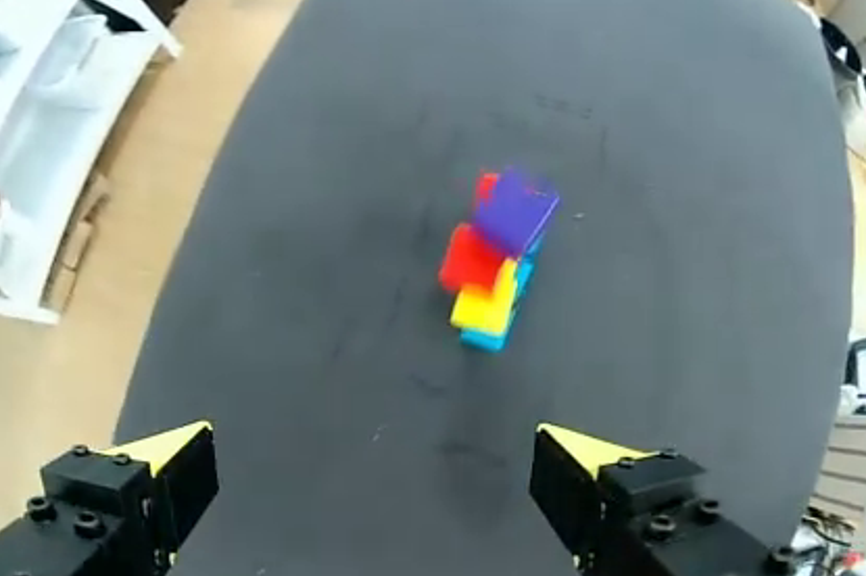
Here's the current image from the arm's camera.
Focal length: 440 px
Q: what move in the camera's directions, left/right, up/down and forward/back, gets the purple cube @ (514, 213) to where the square-edged red cube @ (472, 261) is?
A: Left: 2.1 cm, then down: 2.4 cm, then forward: 0.7 cm
Q: So the gripper opens to 1.4 cm. Is the square-edged red cube @ (472, 261) too wide for it?
A: Yep
